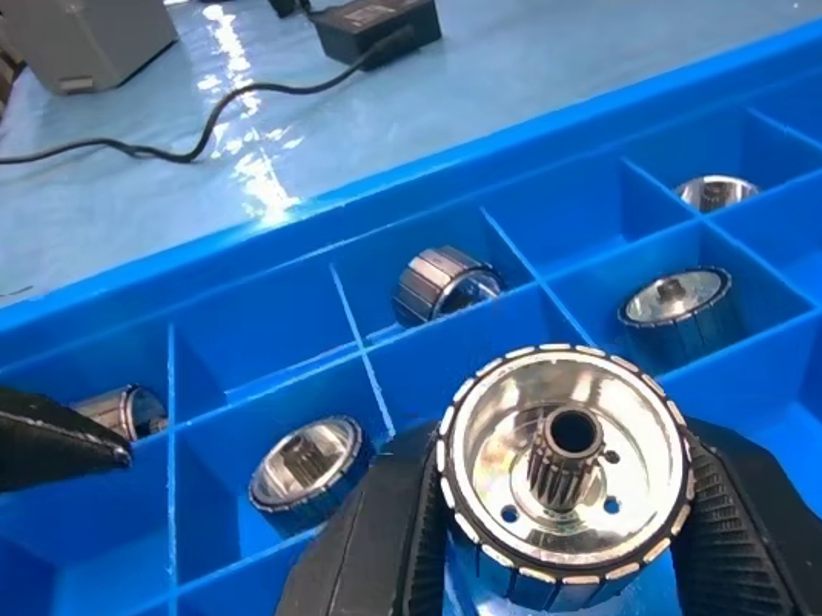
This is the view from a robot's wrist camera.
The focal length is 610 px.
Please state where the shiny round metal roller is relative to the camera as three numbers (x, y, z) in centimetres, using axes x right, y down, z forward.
(1.1, 1.1, 7.7)
